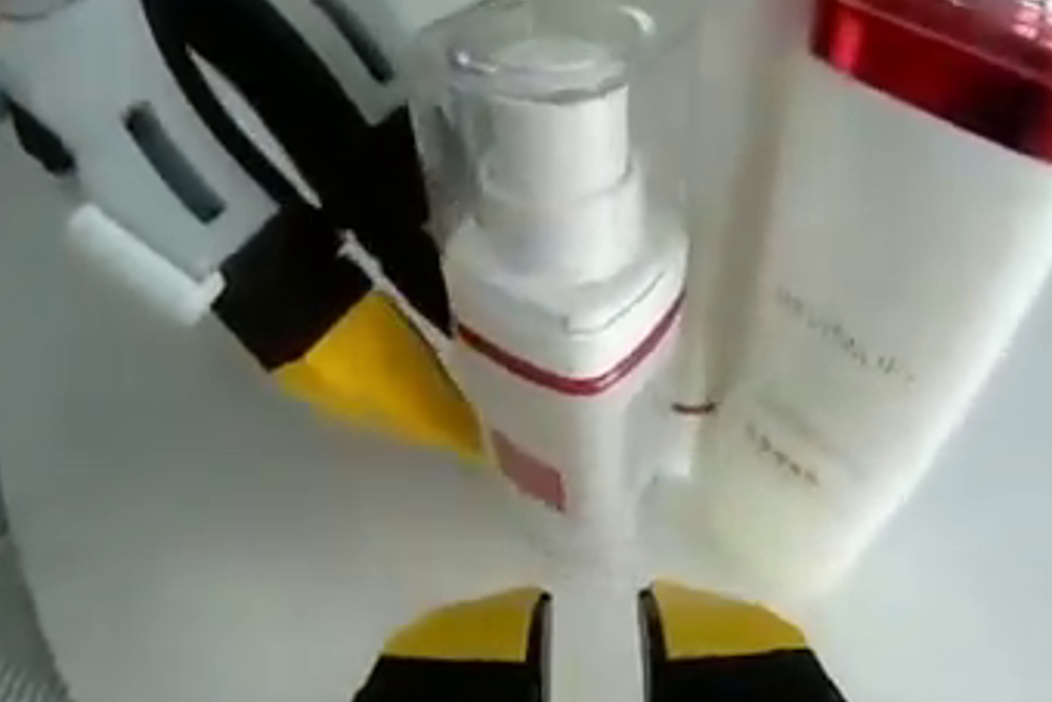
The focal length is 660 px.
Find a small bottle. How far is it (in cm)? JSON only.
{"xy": [561, 258], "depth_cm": 8.0}
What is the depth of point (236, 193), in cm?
10.3
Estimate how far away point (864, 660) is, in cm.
12.6
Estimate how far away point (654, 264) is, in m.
0.088
